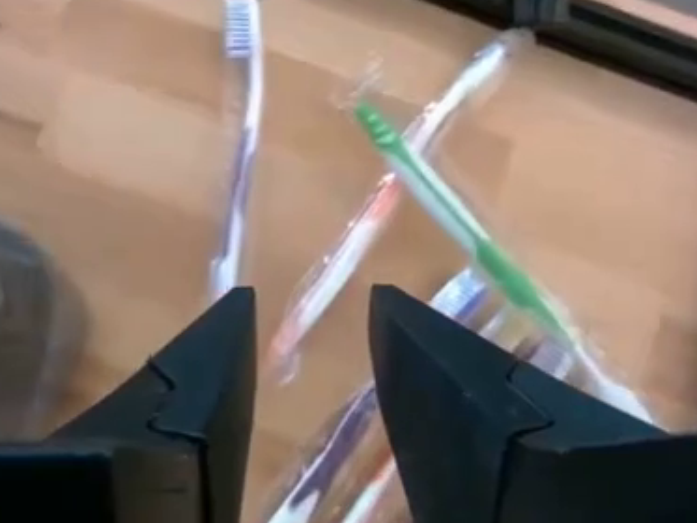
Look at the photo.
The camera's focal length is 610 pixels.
For alignment with the green-handled toothbrush at pixel (497, 266), is a rightward move of the end effector required? (yes/no)
yes

In the approach direction, what's the distance between the fingertips and the green-handled toothbrush at pixel (497, 266)? Roughly is fine.
The green-handled toothbrush at pixel (497, 266) is 15 cm ahead.

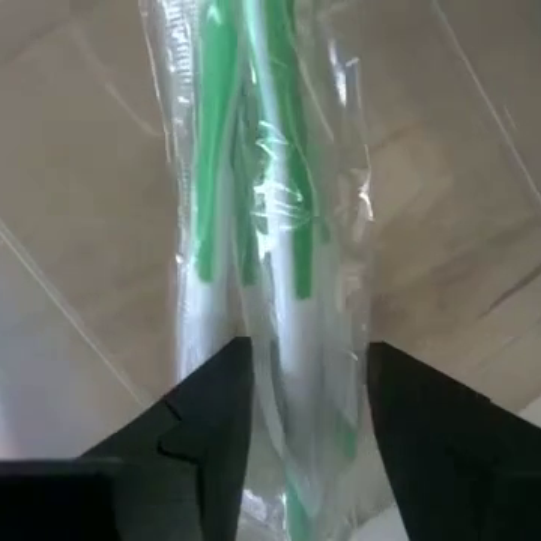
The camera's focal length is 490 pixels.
For alignment with the wrapped green toothbrush at pixel (262, 224), is a rightward move of the end effector required? (yes/no)
no

